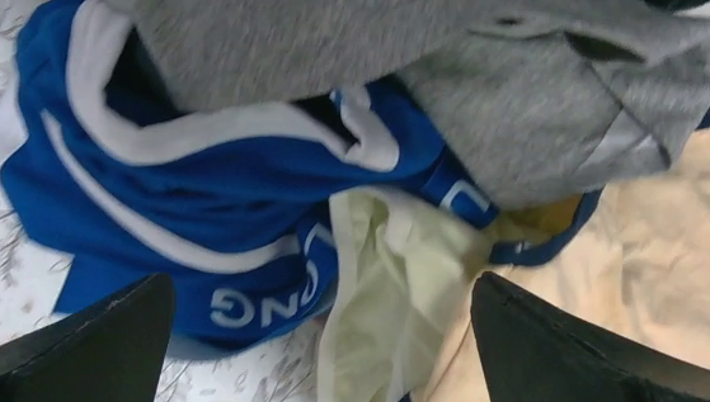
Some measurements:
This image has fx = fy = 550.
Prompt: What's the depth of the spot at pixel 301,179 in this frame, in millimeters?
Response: about 187 millimeters

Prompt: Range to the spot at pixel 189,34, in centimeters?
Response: about 16 centimeters

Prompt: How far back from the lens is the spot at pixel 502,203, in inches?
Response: about 8 inches

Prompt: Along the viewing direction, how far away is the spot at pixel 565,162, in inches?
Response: about 8 inches

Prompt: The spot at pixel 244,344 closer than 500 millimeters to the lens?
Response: yes

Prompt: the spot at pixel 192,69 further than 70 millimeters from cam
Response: yes

